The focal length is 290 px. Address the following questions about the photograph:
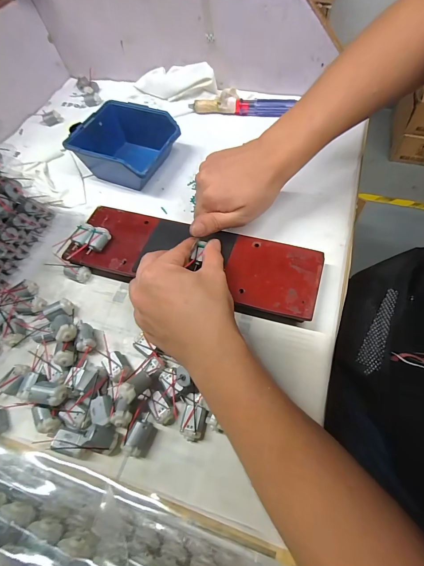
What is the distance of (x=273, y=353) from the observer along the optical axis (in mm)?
287

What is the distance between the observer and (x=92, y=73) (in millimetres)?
584

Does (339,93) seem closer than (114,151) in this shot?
Yes

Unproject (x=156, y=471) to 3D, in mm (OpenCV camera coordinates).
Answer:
(-46, 163, 255)

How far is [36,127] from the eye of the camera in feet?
1.77

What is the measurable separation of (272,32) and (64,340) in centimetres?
50.7

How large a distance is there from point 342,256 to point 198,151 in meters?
0.28

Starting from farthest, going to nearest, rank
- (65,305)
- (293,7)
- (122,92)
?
(122,92) > (293,7) > (65,305)

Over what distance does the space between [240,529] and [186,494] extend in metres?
0.05

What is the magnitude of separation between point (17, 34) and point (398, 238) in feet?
4.37

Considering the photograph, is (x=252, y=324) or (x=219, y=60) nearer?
(x=252, y=324)

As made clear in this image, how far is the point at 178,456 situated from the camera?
0.842ft

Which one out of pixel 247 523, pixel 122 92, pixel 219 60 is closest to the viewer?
pixel 247 523

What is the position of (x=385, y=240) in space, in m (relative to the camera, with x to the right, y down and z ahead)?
(0.746, -0.179, 1.166)

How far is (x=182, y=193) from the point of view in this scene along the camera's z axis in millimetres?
415

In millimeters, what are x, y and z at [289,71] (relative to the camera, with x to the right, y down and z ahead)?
(129, -345, 461)

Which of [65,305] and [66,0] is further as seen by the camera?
[66,0]

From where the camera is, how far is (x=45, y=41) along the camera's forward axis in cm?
55.6

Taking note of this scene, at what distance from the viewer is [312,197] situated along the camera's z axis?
372 mm

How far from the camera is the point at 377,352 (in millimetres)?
343

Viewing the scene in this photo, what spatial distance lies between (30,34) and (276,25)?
429 mm

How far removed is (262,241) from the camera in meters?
0.33

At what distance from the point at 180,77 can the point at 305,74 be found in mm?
212
